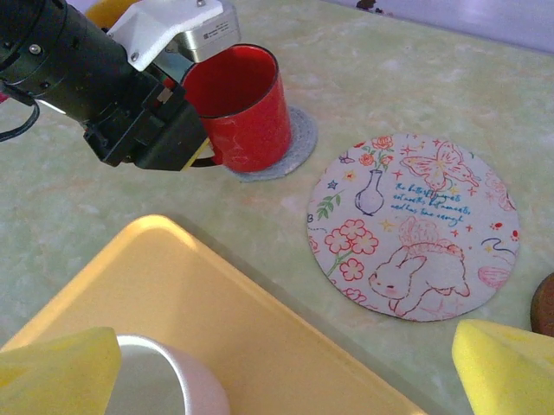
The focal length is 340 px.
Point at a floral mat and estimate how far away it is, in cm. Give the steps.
Pixel: (415, 225)
Endpoints: (309, 201), (517, 253)
Size in pixels = √((517 − 309)² + (253 − 201)²) = 214 px
Real size ≈ 17.2 cm
Depth = focal length × real size / size in pixels = 340 × 17.2 / 214 = 27.3 cm
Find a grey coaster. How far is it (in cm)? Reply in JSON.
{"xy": [299, 143], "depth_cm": 35.1}
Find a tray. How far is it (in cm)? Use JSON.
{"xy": [216, 303], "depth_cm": 27.6}
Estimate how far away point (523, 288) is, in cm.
24.7
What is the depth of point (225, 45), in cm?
23.4
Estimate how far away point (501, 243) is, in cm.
26.5
